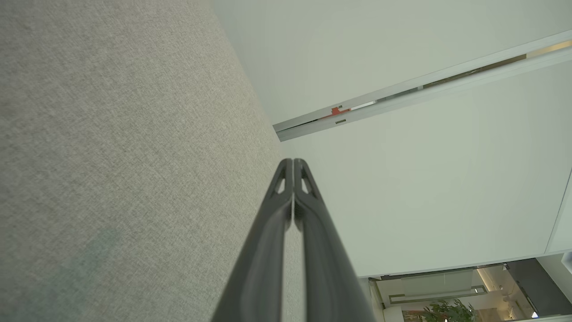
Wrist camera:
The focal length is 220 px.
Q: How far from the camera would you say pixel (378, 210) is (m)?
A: 0.939
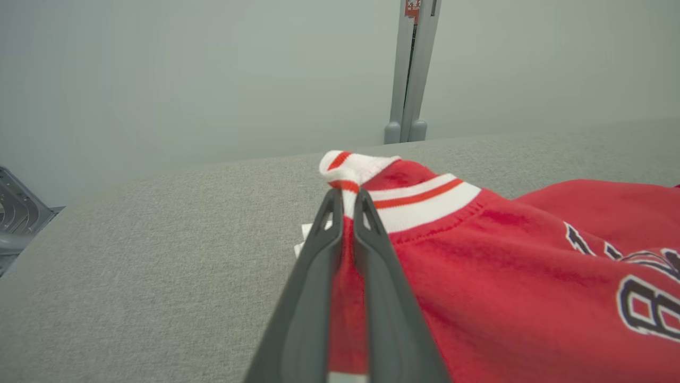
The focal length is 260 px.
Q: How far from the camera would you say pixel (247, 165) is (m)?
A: 0.329
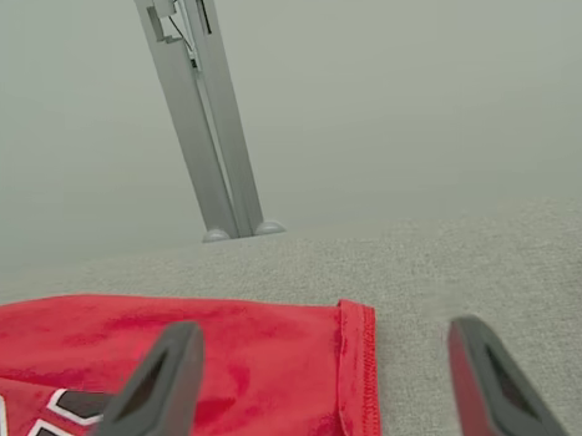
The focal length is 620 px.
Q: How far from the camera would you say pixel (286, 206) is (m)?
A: 0.764
